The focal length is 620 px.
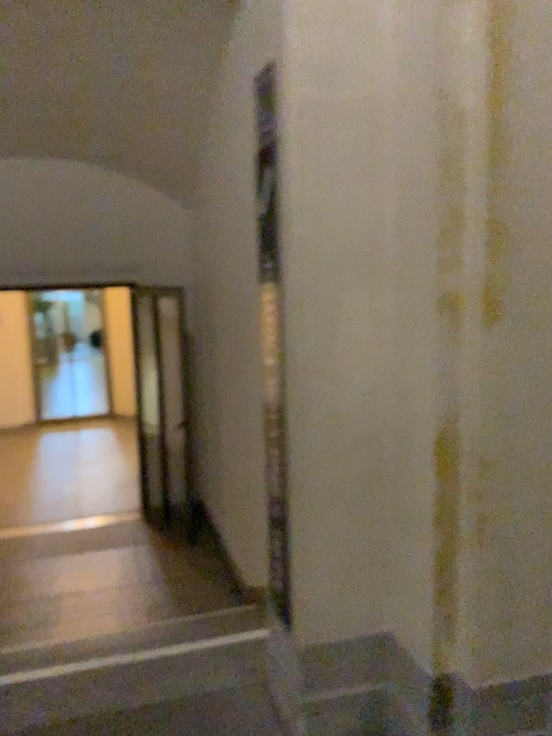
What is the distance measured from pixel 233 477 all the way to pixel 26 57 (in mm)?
3127

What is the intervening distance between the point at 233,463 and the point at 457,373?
2791 mm

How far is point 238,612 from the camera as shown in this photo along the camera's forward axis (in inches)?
117

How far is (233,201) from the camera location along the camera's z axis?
407 centimetres

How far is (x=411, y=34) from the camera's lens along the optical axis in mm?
1598

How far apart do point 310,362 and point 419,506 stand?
1.66 feet

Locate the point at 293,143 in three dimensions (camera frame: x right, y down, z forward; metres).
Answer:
(0.04, -0.60, 1.69)

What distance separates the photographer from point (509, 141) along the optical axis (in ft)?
4.95

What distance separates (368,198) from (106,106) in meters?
3.46

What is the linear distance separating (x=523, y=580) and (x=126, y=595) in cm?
343

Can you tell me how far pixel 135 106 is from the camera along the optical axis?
4512mm

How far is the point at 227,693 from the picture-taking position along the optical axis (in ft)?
7.37

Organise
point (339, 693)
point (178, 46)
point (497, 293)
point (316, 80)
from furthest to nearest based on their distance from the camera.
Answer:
point (178, 46) > point (339, 693) > point (316, 80) > point (497, 293)

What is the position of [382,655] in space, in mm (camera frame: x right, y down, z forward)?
(330, 907, 1955)

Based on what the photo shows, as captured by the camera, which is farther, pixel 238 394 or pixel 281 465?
pixel 238 394

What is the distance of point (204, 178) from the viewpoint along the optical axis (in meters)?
4.48

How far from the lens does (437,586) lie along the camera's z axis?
1.74m

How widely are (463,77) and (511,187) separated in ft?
0.94

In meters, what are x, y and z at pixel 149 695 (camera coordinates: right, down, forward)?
(-0.46, 1.19, 2.25)

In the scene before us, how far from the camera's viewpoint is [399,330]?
70.6 inches

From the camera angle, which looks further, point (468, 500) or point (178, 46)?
point (178, 46)

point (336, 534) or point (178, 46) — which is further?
point (178, 46)

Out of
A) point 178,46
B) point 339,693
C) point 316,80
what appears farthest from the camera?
point 178,46
